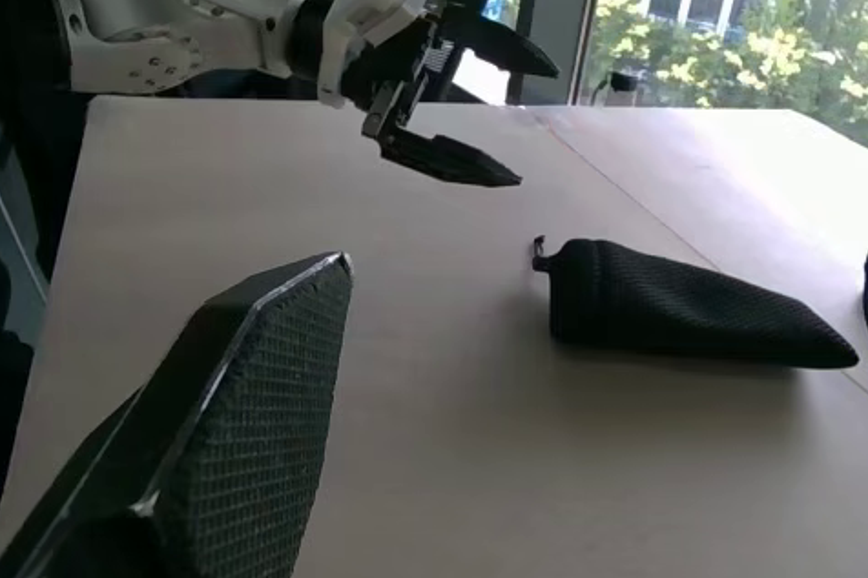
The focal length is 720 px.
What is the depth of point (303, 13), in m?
0.37
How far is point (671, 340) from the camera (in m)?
0.37
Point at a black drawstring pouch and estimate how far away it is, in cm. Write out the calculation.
Pixel: (619, 298)
Edges: (552, 289), (817, 315)
Span in pixels = sqrt((817 - 552)**2 + (315 - 289)**2) = 266 px
Physical span ~ 14.6 cm
Distance from the camera = focal length * physical span / span in pixels = 720 * 14.6 / 266 = 39.5 cm
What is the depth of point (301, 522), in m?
0.08
